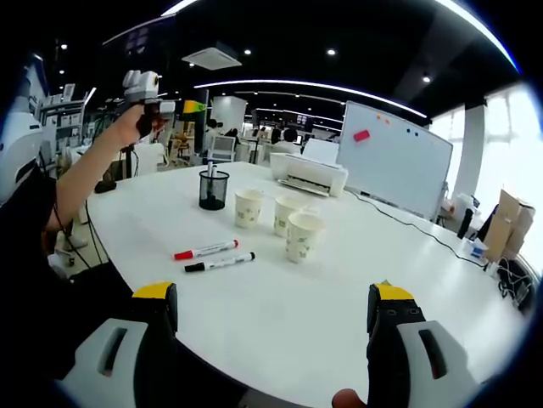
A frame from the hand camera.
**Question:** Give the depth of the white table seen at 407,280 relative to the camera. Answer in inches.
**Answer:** I'd say 12.5 in.

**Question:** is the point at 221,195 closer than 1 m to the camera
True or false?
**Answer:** True

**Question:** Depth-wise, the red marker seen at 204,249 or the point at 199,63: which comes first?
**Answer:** I'd say the red marker seen at 204,249.

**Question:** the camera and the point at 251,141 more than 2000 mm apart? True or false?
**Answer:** True

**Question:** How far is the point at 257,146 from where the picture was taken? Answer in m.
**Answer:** The depth is 3.884 m.

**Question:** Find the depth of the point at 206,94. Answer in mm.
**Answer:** The point at 206,94 sits about 308 mm away.

